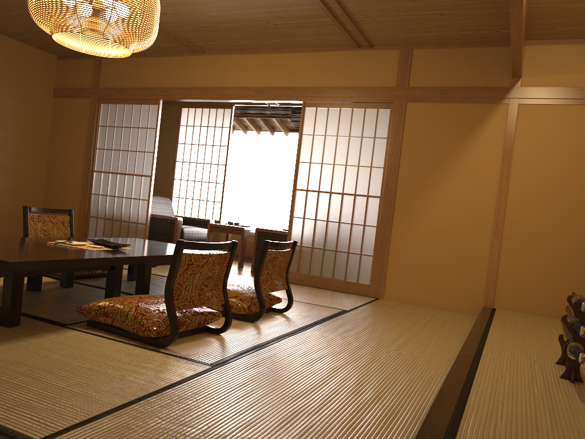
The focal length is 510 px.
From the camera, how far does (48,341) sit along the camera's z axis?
7.91 feet

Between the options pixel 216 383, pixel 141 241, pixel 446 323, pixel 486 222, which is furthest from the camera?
pixel 486 222

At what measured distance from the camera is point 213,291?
2.78 metres

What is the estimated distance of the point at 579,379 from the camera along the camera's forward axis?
241cm

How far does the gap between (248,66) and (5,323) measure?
3.98 metres

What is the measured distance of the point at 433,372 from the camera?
8.58 ft

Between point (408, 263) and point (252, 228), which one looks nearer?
point (408, 263)

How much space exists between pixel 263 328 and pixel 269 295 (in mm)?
529

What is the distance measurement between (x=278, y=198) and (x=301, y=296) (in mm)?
9634

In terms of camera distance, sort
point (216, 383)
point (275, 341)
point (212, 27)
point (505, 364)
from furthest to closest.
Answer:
point (212, 27), point (275, 341), point (505, 364), point (216, 383)

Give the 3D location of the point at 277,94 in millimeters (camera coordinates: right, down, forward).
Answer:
(-158, -1470, 5493)

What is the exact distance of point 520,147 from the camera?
14.8 feet

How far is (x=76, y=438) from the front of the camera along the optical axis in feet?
4.93

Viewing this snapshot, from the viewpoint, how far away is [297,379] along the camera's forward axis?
227 cm

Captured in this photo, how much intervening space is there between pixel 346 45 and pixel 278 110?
7.94 feet

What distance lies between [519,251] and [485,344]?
180 cm

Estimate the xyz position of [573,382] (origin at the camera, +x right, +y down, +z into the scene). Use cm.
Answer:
(132, 72, 237)

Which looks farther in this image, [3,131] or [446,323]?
[3,131]

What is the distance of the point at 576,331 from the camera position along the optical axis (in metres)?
2.38

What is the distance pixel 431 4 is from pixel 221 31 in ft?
7.15

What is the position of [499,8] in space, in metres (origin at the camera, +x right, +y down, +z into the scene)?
(1.61, -1.72, 3.93)

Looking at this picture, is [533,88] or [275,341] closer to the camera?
[275,341]

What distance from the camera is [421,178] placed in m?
4.87
